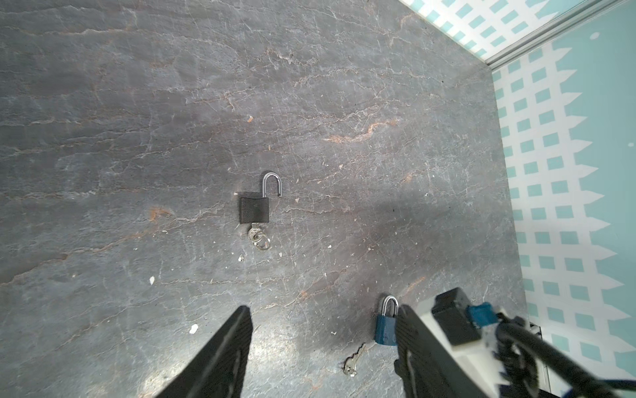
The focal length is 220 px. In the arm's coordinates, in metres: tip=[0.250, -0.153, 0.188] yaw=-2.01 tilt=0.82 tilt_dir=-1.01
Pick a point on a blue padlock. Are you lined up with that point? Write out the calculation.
Blue padlock: pixel (385, 327)
Going straight down, the gripper lands at: (237, 272)
Offset right in the image ≈ 0.205 m
Offset up in the image ≈ -0.084 m
Image right, in the arm's axes = (cos(yaw), sin(yaw)) = (cos(-2.01), sin(-2.01)) = (-0.425, -0.905)
Image up, in the arm's axes = (-sin(yaw), cos(yaw)) = (0.905, -0.425)
Move = offset right · image right + offset up · image up = 0.205 · (-0.425, -0.905) + (-0.084) · (0.905, -0.425) = (-0.163, -0.150) m
New position = tip + move = (0.250, -0.153) + (-0.163, -0.150) = (0.087, -0.303) m
Distance to move = √((-0.163)² + (-0.150)²) = 0.222 m
Lined up (within 0.02 m)? 0.222 ≥ 0.02, so no
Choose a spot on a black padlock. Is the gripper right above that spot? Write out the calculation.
Black padlock: pixel (254, 206)
Going straight down, the gripper lands at: (237, 272)
Offset right in the image ≈ 0.011 m
Offset up in the image ≈ 0.067 m
Image right, in the arm's axes = (cos(yaw), sin(yaw)) = (cos(-2.01), sin(-2.01)) = (-0.425, -0.905)
Image up, in the arm's axes = (-sin(yaw), cos(yaw)) = (0.905, -0.425)
Move = offset right · image right + offset up · image up = 0.011 · (-0.425, -0.905) + 0.067 · (0.905, -0.425) = (0.056, -0.038) m
New position = tip + move = (0.250, -0.153) + (0.056, -0.038) = (0.306, -0.191) m
Distance to move = √(0.056² + (-0.038)²) = 0.068 m
Lined up (within 0.02 m)? 0.068 ≥ 0.02, so no
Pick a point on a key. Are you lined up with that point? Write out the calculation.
Key: pixel (353, 360)
Going straight down, the gripper lands at: (237, 272)
Offset right in the image ≈ 0.156 m
Offset up in the image ≈ -0.117 m
Image right, in the arm's axes = (cos(yaw), sin(yaw)) = (cos(-2.01), sin(-2.01)) = (-0.425, -0.905)
Image up, in the arm's axes = (-sin(yaw), cos(yaw)) = (0.905, -0.425)
Move = offset right · image right + offset up · image up = 0.156 · (-0.425, -0.905) + (-0.117) · (0.905, -0.425) = (-0.172, -0.091) m
New position = tip + move = (0.250, -0.153) + (-0.172, -0.091) = (0.078, -0.244) m
Distance to move = √((-0.172)² + (-0.091)²) = 0.195 m
Lined up (within 0.02 m)? 0.195 ≥ 0.02, so no
